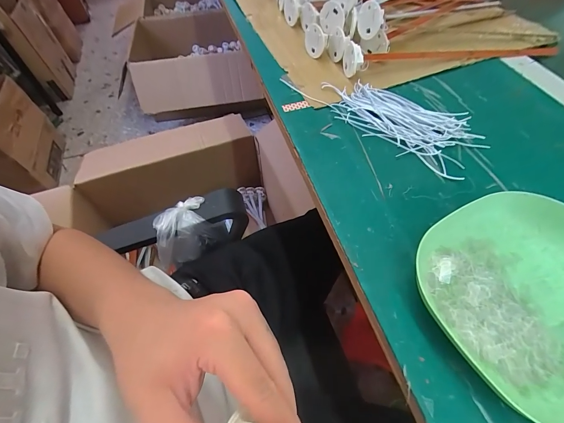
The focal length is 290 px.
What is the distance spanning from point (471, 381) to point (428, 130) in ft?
0.73

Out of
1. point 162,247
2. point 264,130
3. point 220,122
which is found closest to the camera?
point 162,247

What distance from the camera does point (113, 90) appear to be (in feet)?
6.40

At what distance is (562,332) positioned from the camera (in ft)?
0.64

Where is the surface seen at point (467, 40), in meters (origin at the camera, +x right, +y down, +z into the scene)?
(0.251, -0.232, 0.397)

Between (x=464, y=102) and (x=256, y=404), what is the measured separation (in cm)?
36.4

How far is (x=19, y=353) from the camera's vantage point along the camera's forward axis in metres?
0.19

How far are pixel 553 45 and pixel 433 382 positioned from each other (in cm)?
49.5

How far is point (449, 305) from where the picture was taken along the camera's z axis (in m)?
0.20

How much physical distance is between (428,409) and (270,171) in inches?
35.62

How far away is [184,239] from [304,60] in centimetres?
30.9

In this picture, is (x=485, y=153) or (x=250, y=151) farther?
(x=250, y=151)

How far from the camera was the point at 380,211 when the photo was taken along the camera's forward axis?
25.9cm

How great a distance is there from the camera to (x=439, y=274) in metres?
0.22

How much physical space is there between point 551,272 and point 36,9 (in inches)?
104.98

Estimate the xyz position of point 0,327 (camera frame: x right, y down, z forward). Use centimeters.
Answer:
(-17.7, 7.3, 18.4)

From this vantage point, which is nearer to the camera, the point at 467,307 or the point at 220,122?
the point at 467,307

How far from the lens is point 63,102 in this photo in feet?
5.89

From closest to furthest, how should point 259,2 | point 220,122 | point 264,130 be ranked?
point 259,2 < point 264,130 < point 220,122

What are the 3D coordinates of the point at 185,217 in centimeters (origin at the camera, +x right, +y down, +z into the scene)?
(-14.9, 1.0, 45.0)

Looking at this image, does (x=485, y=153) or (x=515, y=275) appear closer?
(x=515, y=275)

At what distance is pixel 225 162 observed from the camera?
1.02m

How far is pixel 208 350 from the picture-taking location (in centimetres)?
15.2
